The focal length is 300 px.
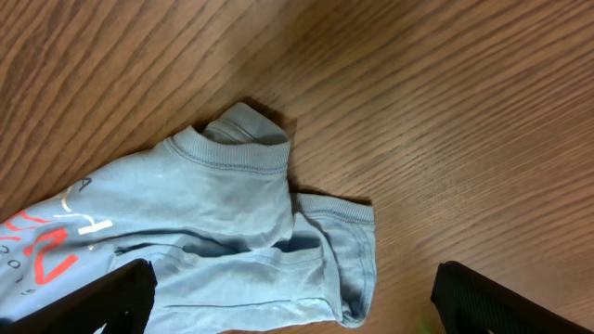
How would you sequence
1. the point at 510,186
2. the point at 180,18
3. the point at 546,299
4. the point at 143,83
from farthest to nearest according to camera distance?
the point at 546,299 → the point at 510,186 → the point at 143,83 → the point at 180,18

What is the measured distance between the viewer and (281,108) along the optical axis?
7.64 inches

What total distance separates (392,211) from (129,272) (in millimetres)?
197

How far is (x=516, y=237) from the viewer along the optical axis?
247mm

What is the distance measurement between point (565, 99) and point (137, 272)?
0.245m

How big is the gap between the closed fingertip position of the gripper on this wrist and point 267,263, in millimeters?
156

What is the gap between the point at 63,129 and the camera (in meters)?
0.207

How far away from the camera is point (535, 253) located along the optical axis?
25.6 cm

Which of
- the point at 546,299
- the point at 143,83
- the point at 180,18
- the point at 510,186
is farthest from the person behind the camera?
the point at 546,299

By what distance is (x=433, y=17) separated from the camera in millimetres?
163

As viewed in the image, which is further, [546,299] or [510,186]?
[546,299]

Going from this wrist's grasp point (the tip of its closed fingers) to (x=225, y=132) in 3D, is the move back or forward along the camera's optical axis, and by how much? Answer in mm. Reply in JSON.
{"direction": "forward", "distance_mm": 100}

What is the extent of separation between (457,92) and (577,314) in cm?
28.8

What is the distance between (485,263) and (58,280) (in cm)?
36.4

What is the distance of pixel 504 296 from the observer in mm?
68

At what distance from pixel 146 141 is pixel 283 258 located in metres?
0.136

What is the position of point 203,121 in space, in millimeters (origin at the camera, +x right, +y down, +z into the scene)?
(-61, -30, 201)

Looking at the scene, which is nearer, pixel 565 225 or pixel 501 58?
pixel 501 58

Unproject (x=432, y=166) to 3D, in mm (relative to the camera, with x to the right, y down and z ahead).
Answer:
(98, 1, 213)

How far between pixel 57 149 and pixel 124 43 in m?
0.103

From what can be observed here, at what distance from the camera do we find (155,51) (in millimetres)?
178

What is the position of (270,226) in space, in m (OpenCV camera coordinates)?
(-0.018, 0.045, 0.221)

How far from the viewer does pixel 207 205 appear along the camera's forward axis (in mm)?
210

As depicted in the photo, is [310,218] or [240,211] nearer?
[240,211]

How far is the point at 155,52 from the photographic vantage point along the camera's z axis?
0.178 m

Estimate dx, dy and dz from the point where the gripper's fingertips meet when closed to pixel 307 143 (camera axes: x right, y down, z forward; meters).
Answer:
(0.009, -0.050, 0.112)

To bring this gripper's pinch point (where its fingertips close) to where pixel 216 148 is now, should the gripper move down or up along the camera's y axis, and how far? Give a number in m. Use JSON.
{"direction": "up", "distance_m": 0.046}
